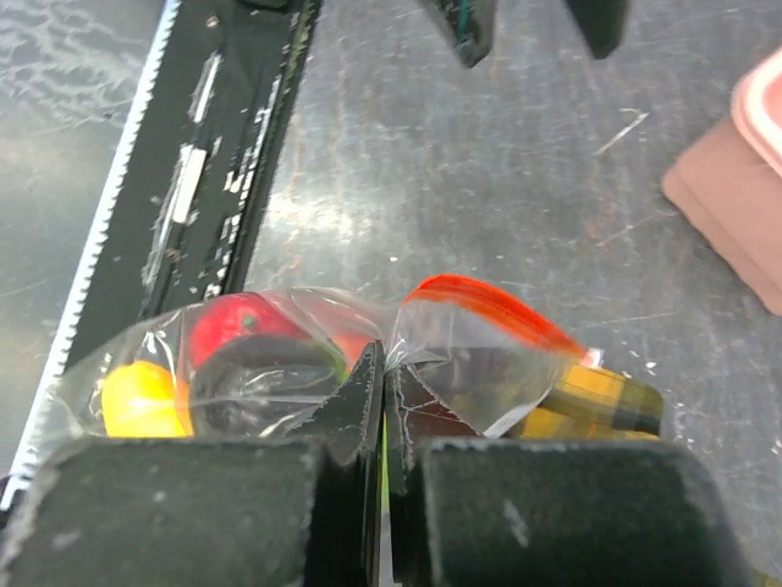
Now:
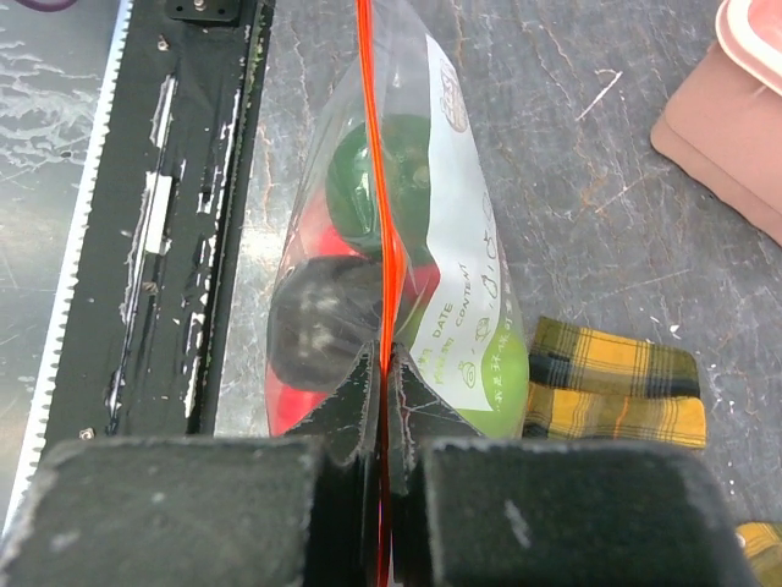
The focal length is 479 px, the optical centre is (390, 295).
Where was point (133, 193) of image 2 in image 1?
[167, 163]
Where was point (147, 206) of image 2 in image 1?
[178, 176]
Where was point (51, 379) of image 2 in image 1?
[72, 326]
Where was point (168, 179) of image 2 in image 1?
[202, 152]
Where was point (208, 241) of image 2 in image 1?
[231, 219]
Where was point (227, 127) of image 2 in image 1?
[263, 112]
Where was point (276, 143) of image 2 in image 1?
[308, 134]
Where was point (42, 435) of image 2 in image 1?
[58, 377]
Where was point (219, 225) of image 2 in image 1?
[243, 205]
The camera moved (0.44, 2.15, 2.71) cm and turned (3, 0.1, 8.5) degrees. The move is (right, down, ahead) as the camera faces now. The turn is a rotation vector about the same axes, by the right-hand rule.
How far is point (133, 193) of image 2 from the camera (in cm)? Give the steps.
Match in image 1: (167, 163)
Lens distortion: small
Without the rotation = (167, 163) rotated by (-3, -0.1, -8.5) degrees = (153, 223)
Disparity in y = 223 - 193 = 30 px
Pixels from centre = 223 - 295 = -72 px
Depth = (focal length * move down - pixels from centre * move ahead) / disparity = (479 * 2.15 - (-72) * 2.71) / 30 = (1029.85 - (-195.12)) / 30 = 1224.97 / 30 = 40.8 cm
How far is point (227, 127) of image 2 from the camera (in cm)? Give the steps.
Match in image 1: (263, 112)
Lens distortion: small
Without the rotation = (263, 112) rotated by (-3, -0.1, -8.5) degrees = (241, 160)
Disparity in y = 160 - 127 = 33 px
Pixels from centre = 160 - 295 = -135 px
Depth = (focal length * move down - pixels from centre * move ahead) / disparity = (479 * 2.15 - (-135) * 2.71) / 33 = (1029.85 - (-365.85)) / 33 = 1395.7 / 33 = 42.3 cm
